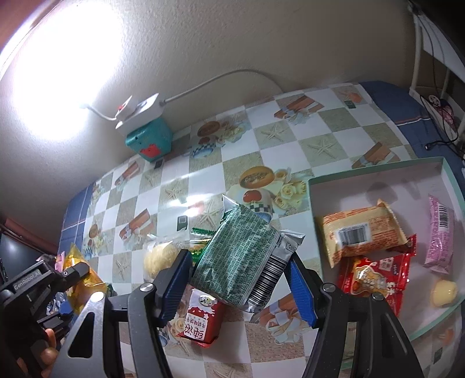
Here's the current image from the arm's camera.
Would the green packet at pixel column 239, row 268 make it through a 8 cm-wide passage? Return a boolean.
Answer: True
